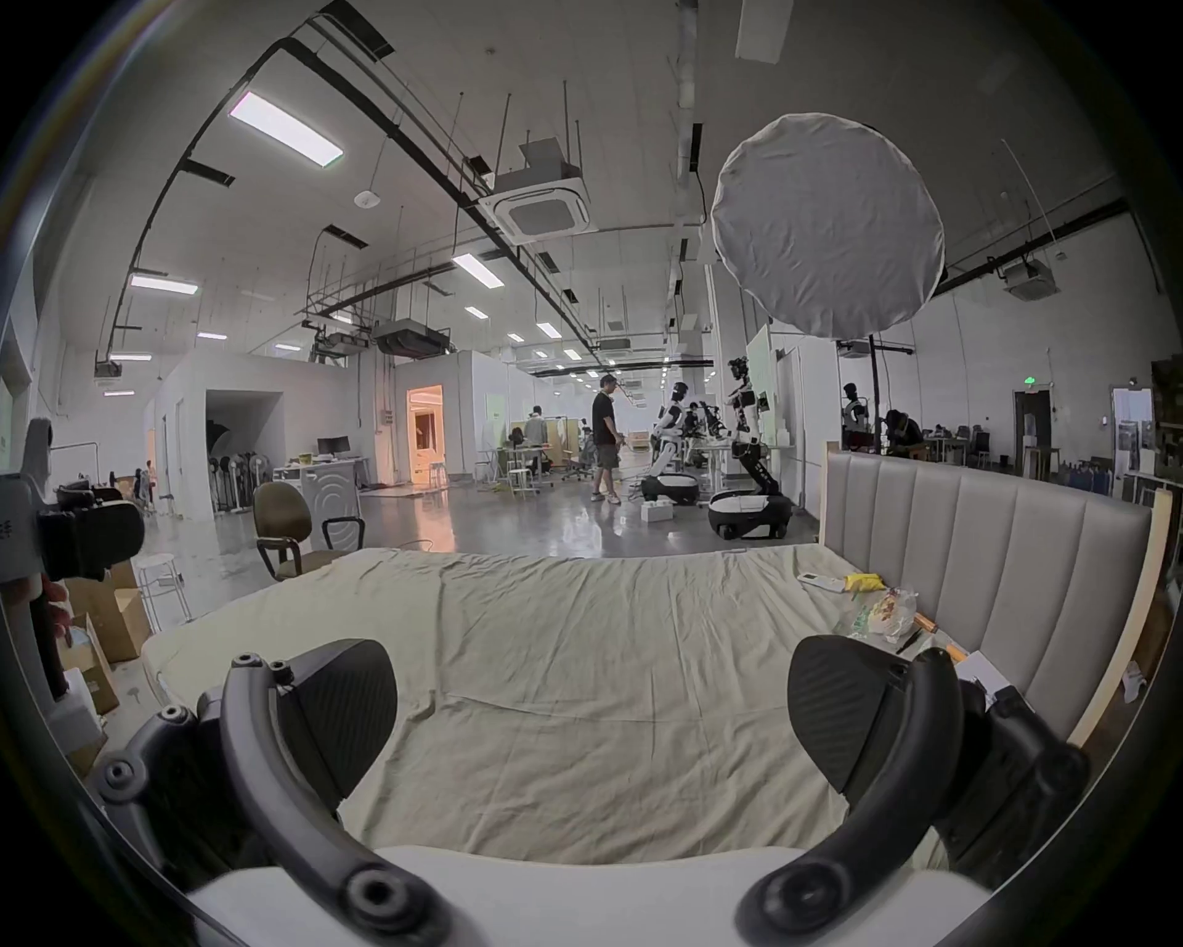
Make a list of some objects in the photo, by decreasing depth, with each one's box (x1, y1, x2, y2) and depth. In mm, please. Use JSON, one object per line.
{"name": "white stool", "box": [429, 462, 448, 490], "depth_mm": 6905}
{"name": "white ceiling air conditioner", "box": [317, 332, 368, 357], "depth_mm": 6128}
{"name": "white stool", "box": [508, 467, 539, 496], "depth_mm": 5939}
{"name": "white box", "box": [641, 501, 674, 522], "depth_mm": 3621}
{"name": "white ceiling air conditioner", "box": [479, 137, 597, 245], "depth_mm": 2715}
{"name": "yellow package", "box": [845, 573, 885, 592], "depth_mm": 728}

